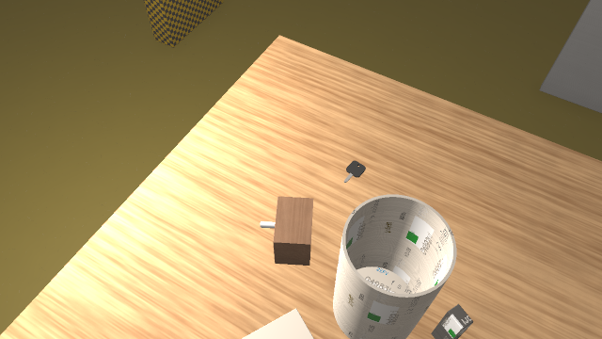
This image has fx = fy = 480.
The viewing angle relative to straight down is 35 deg.
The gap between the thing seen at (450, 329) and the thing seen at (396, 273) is 2.1 centimetres.
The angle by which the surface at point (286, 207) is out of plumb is 90 deg.
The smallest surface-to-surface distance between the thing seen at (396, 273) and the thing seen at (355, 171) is 14.3 centimetres.
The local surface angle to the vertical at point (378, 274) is 90 deg.
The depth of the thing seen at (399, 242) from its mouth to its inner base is 17.6 centimetres.
